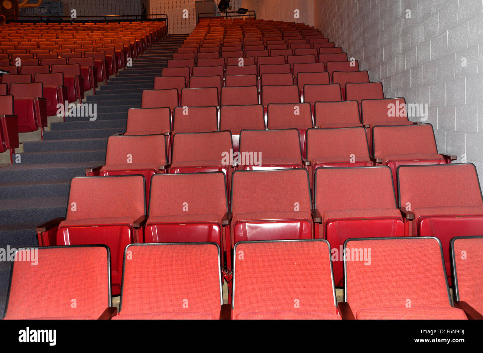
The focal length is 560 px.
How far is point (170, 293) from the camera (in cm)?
266.4
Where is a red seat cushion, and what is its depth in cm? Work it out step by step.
Position in the image: (410, 313)
Edge pixels: (355, 314), (464, 314)
Apparent size = 464 − 355 = 109 px
True size ≈ 48.1 cm
Depth = focal length × true size / apparent size = 560 × 48.1 / 109 = 247.1 cm
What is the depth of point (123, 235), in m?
3.25
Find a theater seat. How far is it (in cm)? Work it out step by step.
Position in the image: (397, 279)
Edge pixels: (344, 265), (465, 315)
Apparent size = √((465 − 344)² + (315 − 265)²) = 131 px
True size ≈ 60.9 cm
Depth = focal length × true size / apparent size = 560 × 60.9 / 131 = 260.3 cm
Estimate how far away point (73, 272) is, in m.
2.72
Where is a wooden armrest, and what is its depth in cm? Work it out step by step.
Position in the image: (49, 225)
Edge pixels: (36, 231), (64, 217)
Apparent size = √((64 − 36)² + (231 − 217)²) = 31 px
True size ≈ 18.1 cm
Depth = focal length × true size / apparent size = 560 × 18.1 / 31 = 327.0 cm
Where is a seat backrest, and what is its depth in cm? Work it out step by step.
Position in the image: (283, 277)
Edge pixels: (233, 283), (331, 274)
Apparent size = √((331 − 233)² + (283 − 274)²) = 98 px
True size ≈ 45.8 cm
Depth = focal length × true size / apparent size = 560 × 45.8 / 98 = 261.7 cm
